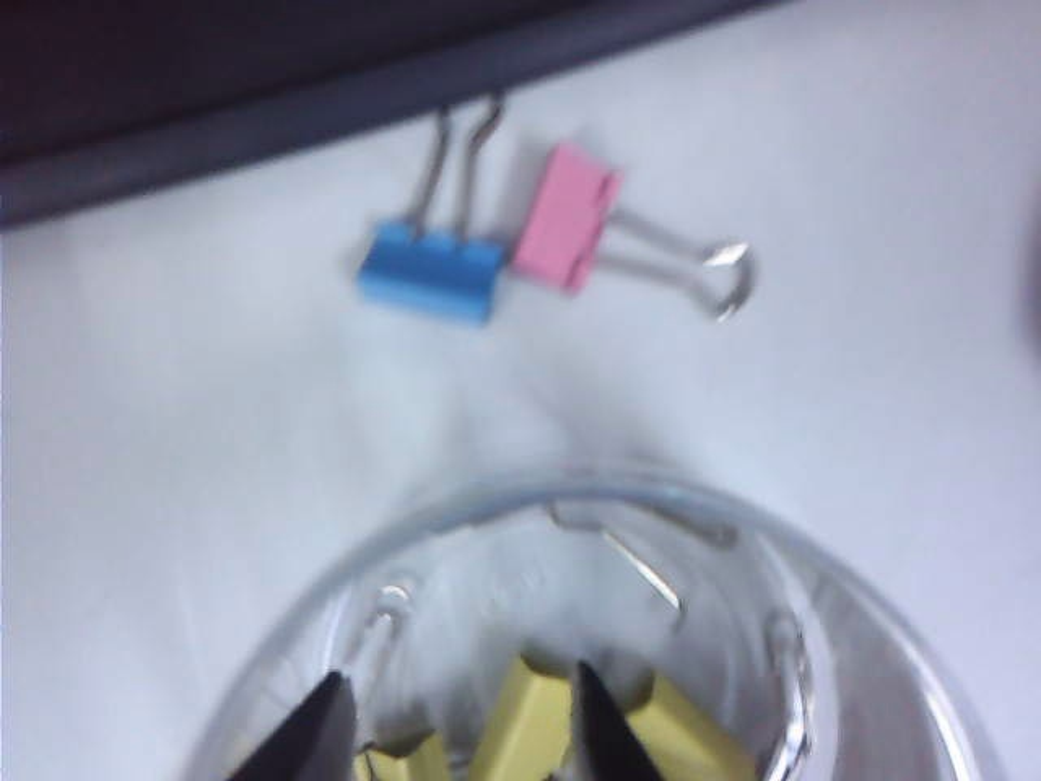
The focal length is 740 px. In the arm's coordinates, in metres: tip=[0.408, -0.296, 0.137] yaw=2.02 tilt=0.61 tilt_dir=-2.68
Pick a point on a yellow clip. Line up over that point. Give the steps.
Yellow clip: pixel (531, 733)
Where the gripper would land: (486, 613)
Error right in the picture ~ 0.009 m
Error up in the picture ~ -0.021 m
Picture right, in the arm's axes = (cos(yaw), sin(yaw)) = (cos(2.02), sin(2.02)) = (-0.434, 0.901)
Picture up, in the arm's axes = (-sin(yaw), cos(yaw)) = (-0.901, -0.434)
Move = error right * picture right + error up * picture up = 0.009 * (-0.434, 0.901) + (-0.021) * (-0.901, -0.434) = (0.015, 0.017) m
Target = tip + move = (0.408, -0.296) + (0.015, 0.017) = (0.423, -0.279) m
Distance to move = sqrt(0.015**2 + 0.017**2) = 0.023 m
Lined up before the move (within 0.02 m)? 0.023 >= 0.02, so no
